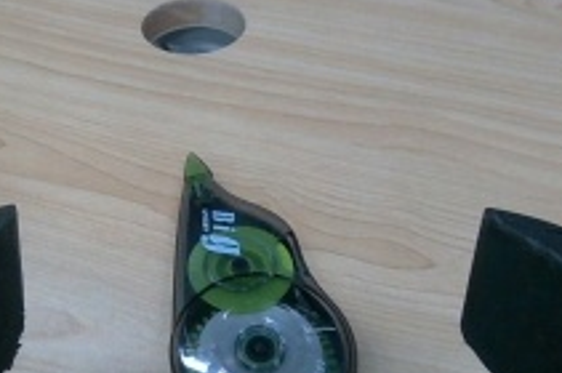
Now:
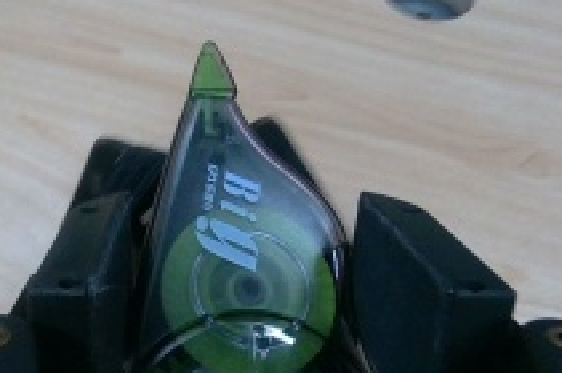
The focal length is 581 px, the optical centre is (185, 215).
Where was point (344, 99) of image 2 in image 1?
[51, 144]
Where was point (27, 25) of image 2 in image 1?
out of view
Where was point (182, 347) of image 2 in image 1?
moved
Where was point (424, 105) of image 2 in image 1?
[145, 146]
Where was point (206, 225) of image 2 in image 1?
moved
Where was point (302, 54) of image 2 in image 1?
[23, 95]
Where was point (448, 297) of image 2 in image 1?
on the gripper
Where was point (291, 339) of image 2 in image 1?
moved
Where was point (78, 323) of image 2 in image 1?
on the gripper
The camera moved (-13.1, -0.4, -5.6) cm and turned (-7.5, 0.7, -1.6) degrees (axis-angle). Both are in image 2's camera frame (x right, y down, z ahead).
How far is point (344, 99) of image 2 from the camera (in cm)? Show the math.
Match in image 1: (51, 144)
Lens distortion: small
Without the rotation = (51, 144) rotated by (7.5, -0.7, 1.6) degrees = (43, 61)
Disparity in x = 43 - 344 = -301 px
Pixels from centre = 43 - 185 = -142 px
Depth = (focal length · move right - pixels from centre · move ahead) / disparity = (581 · (-13.1) - (-142) · (-5.6)) / (-301) = (-7611.1 - 795.2) / (-301) = -8406.3 / (-301) = 27.9 cm
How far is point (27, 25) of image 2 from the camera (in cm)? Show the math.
Match in image 1: out of view, so can't triangulate
Depth ≈ 31.3 cm
